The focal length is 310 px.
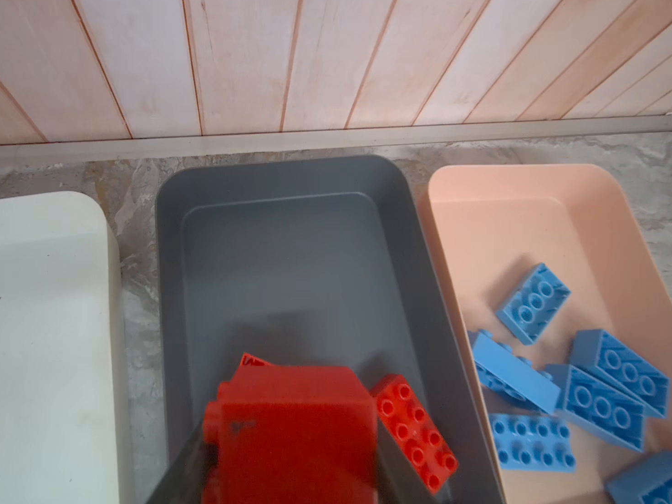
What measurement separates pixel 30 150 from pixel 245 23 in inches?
8.26

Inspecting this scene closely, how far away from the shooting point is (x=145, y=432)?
180mm

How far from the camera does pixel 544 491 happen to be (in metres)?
0.248

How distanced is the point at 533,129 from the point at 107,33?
0.432m

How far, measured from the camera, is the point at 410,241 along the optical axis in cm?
24.8

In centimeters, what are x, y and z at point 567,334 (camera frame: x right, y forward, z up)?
(19.2, 29.5, -6.6)

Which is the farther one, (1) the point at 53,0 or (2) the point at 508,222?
(2) the point at 508,222

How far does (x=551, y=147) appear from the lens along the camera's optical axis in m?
0.369

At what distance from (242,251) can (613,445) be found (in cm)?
31.2

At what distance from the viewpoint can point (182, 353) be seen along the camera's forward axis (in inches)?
7.52

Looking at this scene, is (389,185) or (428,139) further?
(428,139)

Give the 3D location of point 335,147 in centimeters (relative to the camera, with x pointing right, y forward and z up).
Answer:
(-0.4, 31.3, 9.8)

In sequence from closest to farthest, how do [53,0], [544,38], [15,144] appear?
[53,0] → [15,144] → [544,38]

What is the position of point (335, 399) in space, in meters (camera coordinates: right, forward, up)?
(-0.001, 0.075, -0.034)

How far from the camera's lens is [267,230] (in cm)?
24.4

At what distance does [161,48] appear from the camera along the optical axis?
7.97 inches

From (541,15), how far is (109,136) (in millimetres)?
378

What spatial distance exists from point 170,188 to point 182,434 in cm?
14.7

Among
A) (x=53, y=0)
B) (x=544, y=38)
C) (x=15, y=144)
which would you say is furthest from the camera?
(x=544, y=38)

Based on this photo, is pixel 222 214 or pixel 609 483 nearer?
pixel 222 214

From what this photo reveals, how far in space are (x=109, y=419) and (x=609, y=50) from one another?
20.30 inches

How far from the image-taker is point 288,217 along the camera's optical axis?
9.93 inches

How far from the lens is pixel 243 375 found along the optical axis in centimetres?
8.4
